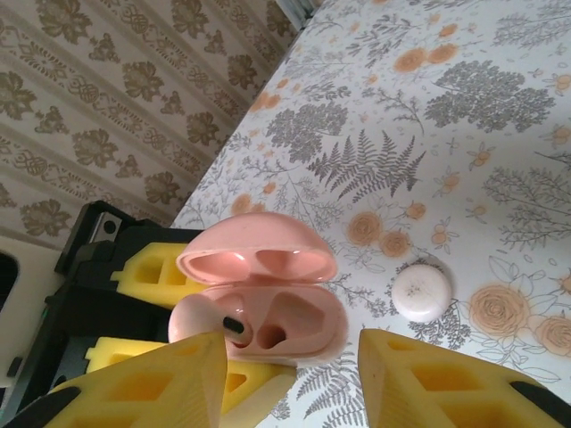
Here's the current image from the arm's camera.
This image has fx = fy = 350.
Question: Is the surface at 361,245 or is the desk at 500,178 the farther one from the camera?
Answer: surface at 361,245

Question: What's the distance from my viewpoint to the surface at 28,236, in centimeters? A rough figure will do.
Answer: 56

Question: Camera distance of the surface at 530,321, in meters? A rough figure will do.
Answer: 0.25

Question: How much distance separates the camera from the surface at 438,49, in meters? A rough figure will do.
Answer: 0.43

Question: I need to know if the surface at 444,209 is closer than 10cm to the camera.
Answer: no

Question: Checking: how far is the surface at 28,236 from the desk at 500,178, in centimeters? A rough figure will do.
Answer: 67

